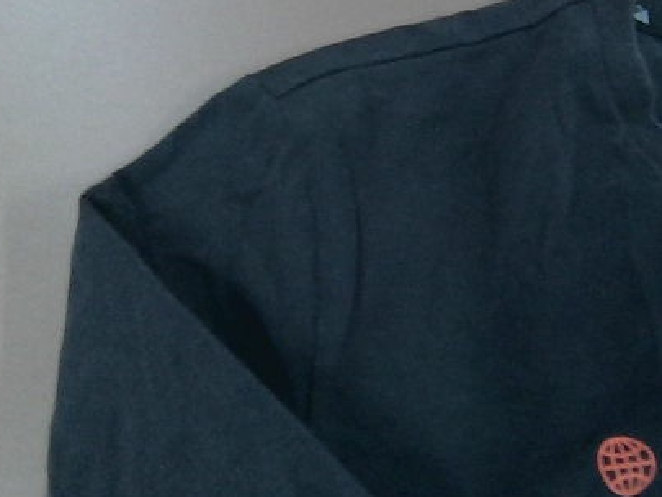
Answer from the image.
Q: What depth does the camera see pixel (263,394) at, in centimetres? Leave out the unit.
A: 20.9
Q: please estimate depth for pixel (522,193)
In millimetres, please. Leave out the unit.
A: 246
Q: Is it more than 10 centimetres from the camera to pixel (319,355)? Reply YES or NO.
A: YES
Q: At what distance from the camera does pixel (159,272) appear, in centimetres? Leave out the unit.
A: 22.7
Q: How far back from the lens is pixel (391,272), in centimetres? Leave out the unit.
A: 23.4
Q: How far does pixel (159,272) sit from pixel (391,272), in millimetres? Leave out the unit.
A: 70
